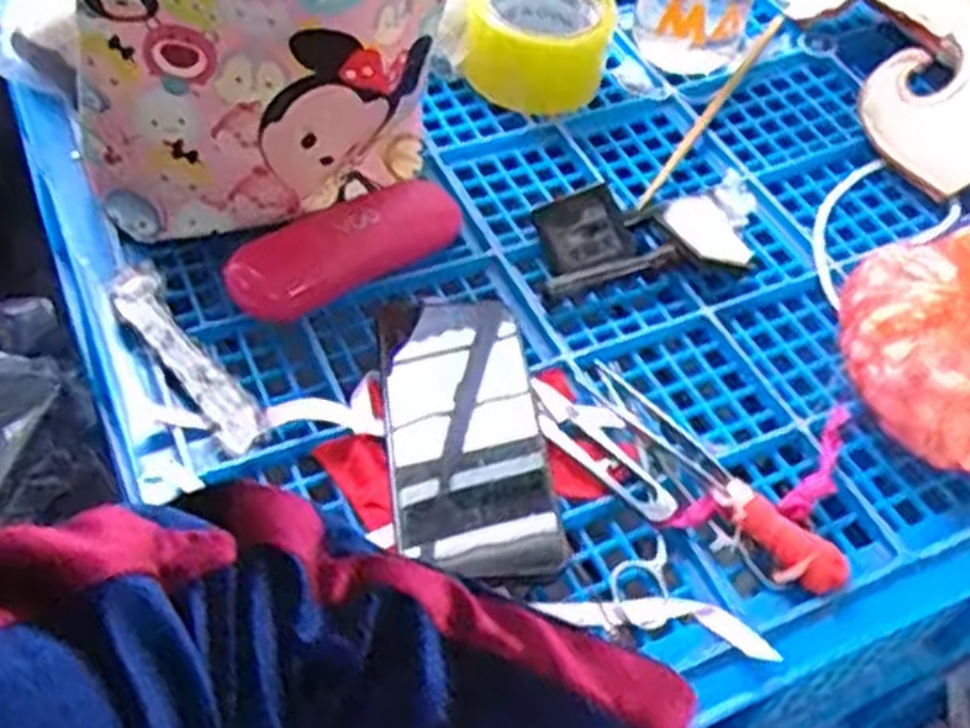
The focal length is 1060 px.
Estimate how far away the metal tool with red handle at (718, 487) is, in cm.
53.1
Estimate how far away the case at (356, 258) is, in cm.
61.2
